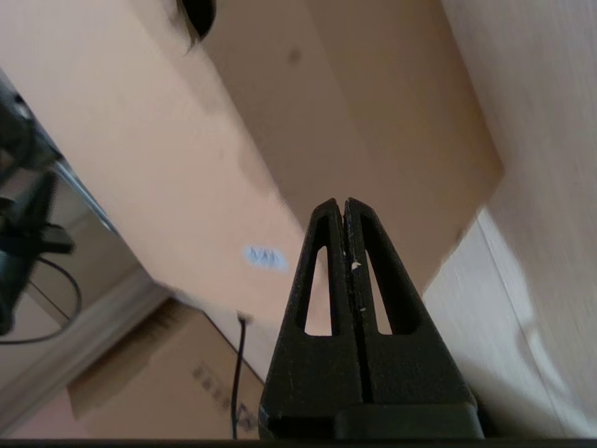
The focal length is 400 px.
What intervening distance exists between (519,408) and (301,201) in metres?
0.373

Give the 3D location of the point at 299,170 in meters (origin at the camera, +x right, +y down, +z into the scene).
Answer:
(0.000, -0.019, 0.143)

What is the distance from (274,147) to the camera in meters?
0.137

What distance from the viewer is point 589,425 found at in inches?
12.98

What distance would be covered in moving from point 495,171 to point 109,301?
112.4 centimetres

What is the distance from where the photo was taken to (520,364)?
34.1cm

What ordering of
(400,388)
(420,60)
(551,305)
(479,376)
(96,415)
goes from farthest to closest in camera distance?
1. (96,415)
2. (479,376)
3. (551,305)
4. (420,60)
5. (400,388)

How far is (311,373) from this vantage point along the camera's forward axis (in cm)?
7.3

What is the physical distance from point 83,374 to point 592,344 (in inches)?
45.62

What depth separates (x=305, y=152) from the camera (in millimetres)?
143

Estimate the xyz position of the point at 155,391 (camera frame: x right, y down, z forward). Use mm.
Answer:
(-359, 420, 1009)

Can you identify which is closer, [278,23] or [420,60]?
[278,23]

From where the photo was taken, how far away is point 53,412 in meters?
0.997

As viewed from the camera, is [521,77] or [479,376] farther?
[479,376]

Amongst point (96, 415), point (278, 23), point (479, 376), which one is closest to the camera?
point (278, 23)

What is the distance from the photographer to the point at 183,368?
1.050 m

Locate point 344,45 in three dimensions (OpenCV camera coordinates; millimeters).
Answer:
(18, -68, 153)

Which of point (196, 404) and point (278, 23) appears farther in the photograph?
point (196, 404)

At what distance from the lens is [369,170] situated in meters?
0.161

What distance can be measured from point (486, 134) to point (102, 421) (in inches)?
41.73

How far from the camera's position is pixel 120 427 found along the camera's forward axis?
0.965 metres

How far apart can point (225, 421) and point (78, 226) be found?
0.663m

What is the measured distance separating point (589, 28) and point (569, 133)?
0.052 metres
